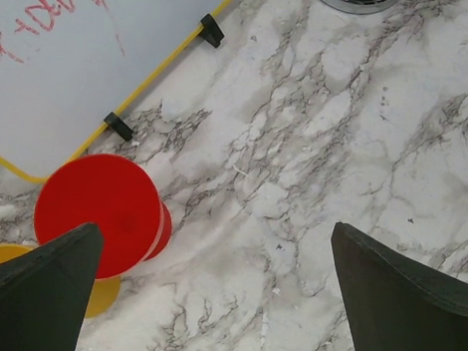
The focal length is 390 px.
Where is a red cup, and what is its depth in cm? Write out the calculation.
Location: (104, 189)
Edges: (71, 161), (125, 270)
Apparent size = √((125 - 71)² + (270 - 161)²) = 122 px
Actual size ≈ 8.1 cm
Distance from the camera = focal length × actual size / apparent size = 390 × 8.1 / 122 = 25.9 cm
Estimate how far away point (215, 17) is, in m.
0.462
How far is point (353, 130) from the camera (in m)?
0.451
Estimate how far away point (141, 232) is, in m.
0.259
